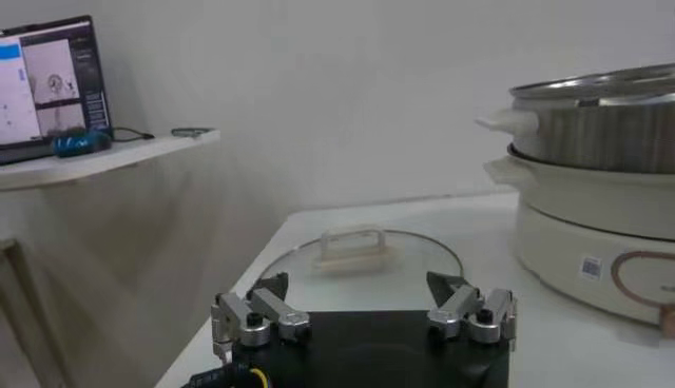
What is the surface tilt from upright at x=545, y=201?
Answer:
8 degrees
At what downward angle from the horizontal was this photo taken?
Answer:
16 degrees
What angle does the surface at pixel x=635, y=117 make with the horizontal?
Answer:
89 degrees
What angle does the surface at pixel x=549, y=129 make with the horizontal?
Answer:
88 degrees
